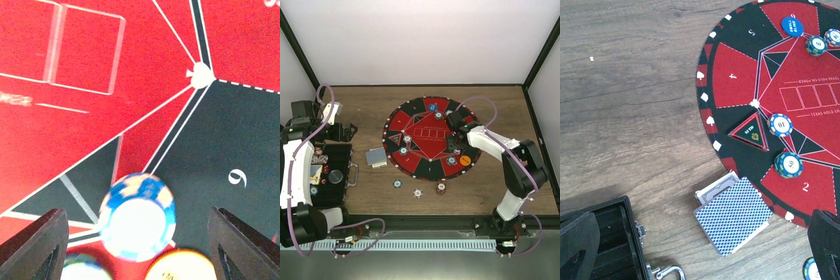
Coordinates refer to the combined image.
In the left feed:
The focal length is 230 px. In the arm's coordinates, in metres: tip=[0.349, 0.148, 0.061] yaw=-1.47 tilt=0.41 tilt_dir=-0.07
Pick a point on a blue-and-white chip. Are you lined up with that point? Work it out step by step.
Blue-and-white chip: pixel (138, 216)
Where the gripper would land: (134, 204)
Error right in the picture ≈ 0.002 m
Error up in the picture ≈ -0.006 m
Picture right, in the arm's axes = (cos(yaw), sin(yaw)) = (cos(-1.47), sin(-1.47)) = (0.101, -0.995)
Picture up, in the arm's axes = (-sin(yaw), cos(yaw)) = (0.995, 0.101)
Move = error right · picture right + error up · picture up = 0.002 · (0.101, -0.995) + (-0.006) · (0.995, 0.101) = (-0.006, -0.003) m
Goal = tip + move = (0.349, 0.148) + (-0.006, -0.003) = (0.343, 0.145) m
Distance to move = √((-0.006)² + (-0.003)²) = 0.007 m
Lined up (within 0.02 m)? 0.007 < 0.02, so yes
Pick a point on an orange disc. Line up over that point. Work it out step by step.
Orange disc: pixel (182, 266)
Where the gripper would land: (134, 204)
Error right in the picture ≈ 0.032 m
Error up in the picture ≈ -0.045 m
Picture right, in the arm's axes = (cos(yaw), sin(yaw)) = (cos(-1.47), sin(-1.47)) = (0.101, -0.995)
Picture up, in the arm's axes = (-sin(yaw), cos(yaw)) = (0.995, 0.101)
Move = error right · picture right + error up · picture up = 0.032 · (0.101, -0.995) + (-0.045) · (0.995, 0.101) = (-0.042, -0.036) m
Goal = tip + move = (0.349, 0.148) + (-0.042, -0.036) = (0.307, 0.112) m
Distance to move = √((-0.042)² + (-0.036)²) = 0.055 m
Lined up to begin with (within 0.02 m)? 0.055 ≥ 0.02, so no
